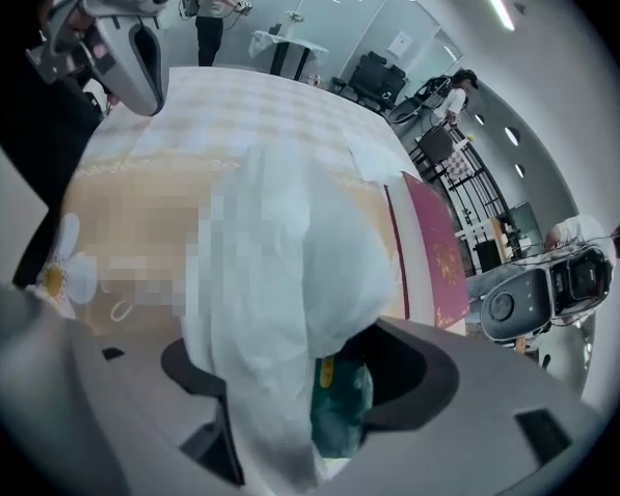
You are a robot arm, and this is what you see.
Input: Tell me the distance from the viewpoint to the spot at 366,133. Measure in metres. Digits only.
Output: 0.346
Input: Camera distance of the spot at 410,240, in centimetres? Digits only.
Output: 22.6
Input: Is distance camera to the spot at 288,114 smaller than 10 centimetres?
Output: Nope
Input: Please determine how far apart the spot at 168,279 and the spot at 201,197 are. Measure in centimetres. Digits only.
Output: 9.4
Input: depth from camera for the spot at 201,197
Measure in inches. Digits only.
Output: 5.9
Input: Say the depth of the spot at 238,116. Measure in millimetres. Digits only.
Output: 203
